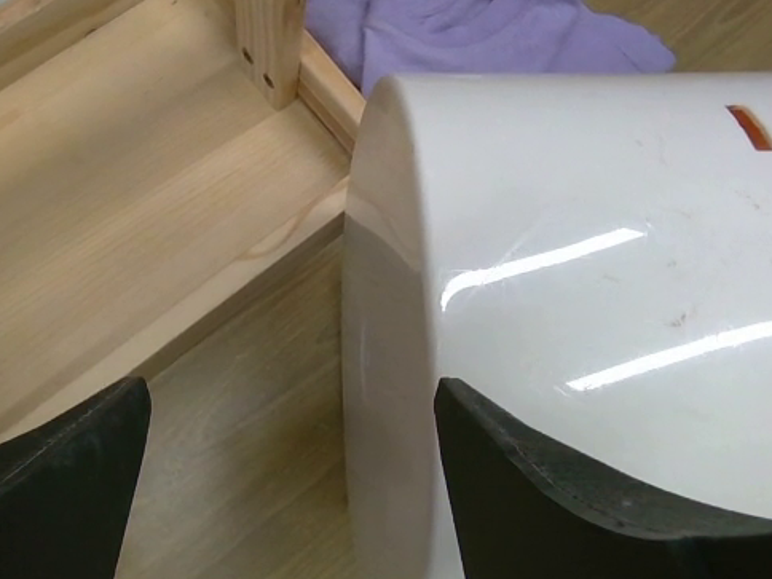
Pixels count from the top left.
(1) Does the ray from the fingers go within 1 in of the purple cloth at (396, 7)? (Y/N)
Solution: N
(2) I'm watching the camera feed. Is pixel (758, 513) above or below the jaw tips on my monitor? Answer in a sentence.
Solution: In the 2D image, pixel (758, 513) is below the jaw tips.
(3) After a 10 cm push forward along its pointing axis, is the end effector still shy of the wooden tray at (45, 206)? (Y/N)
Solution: Y
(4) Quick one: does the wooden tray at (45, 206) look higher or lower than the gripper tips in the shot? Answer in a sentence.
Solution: In the shot, the wooden tray at (45, 206) appears higher than the gripper tips.
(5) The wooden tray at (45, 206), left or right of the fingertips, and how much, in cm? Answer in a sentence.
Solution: The side offset from the fingertips to the wooden tray at (45, 206) works out to 17.3 cm to the left.
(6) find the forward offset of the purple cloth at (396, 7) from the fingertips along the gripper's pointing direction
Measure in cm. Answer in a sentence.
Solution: The purple cloth at (396, 7) lies ahead of the gripper tips, along the gripper axis, by 35.5 cm.
